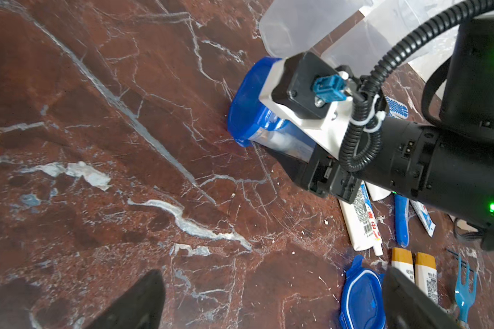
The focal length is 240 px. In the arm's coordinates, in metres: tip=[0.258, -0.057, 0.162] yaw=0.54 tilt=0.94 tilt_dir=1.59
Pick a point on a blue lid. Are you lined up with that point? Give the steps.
Blue lid: pixel (361, 317)
Where the gripper would land if lowered vertically: (173, 251)
Gap right in the image ≈ 0.242 m
Gap up in the image ≈ -0.086 m
Image right, in the arm's axes = (cos(yaw), sin(yaw)) = (cos(0.54), sin(0.54)) = (0.858, 0.514)
Image up, in the arm's axes = (-sin(yaw), cos(yaw)) = (-0.514, 0.858)
Move = gap right · image right + gap up · image up = 0.242 · (0.858, 0.514) + (-0.086) · (-0.514, 0.858) = (0.252, 0.051) m
Target = tip + move = (0.258, -0.057) + (0.252, 0.051) = (0.510, -0.006) m
Length of the move = √(0.252² + 0.051²) = 0.257 m
Lined up (within 0.02 m)? 0.257 ≥ 0.02, so no
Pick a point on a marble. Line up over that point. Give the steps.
Marble: pixel (93, 41)
Where the gripper would land if lowered vertically: (173, 251)
Gap right in the image ≈ -0.089 m
Gap up in the image ≈ 0.171 m
Image right, in the arm's axes = (cos(yaw), sin(yaw)) = (cos(0.54), sin(0.54)) = (0.858, 0.514)
Image up, in the arm's axes = (-sin(yaw), cos(yaw)) = (-0.514, 0.858)
Move = gap right · image right + gap up · image up = -0.089 · (0.858, 0.514) + 0.171 · (-0.514, 0.858) = (-0.164, 0.101) m
Target = tip + move = (0.258, -0.057) + (-0.164, 0.101) = (0.094, 0.044) m
Length of the move = √((-0.164)² + 0.101²) = 0.193 m
Lined up already (within 0.02 m)? 0.193 ≥ 0.02, so no
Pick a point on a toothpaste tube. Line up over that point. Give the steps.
Toothpaste tube: pixel (358, 216)
Where the gripper would land if lowered vertically: (173, 251)
Gap right in the image ≈ 0.223 m
Gap up in the image ≈ 0.032 m
Image right, in the arm's axes = (cos(yaw), sin(yaw)) = (cos(0.54), sin(0.54)) = (0.858, 0.514)
Image up, in the arm's axes = (-sin(yaw), cos(yaw)) = (-0.514, 0.858)
Move = gap right · image right + gap up · image up = 0.223 · (0.858, 0.514) + 0.032 · (-0.514, 0.858) = (0.175, 0.142) m
Target = tip + move = (0.258, -0.057) + (0.175, 0.142) = (0.433, 0.085) m
Length of the move = √(0.175² + 0.142²) = 0.225 m
Lined up already (within 0.02 m)? 0.225 ≥ 0.02, so no
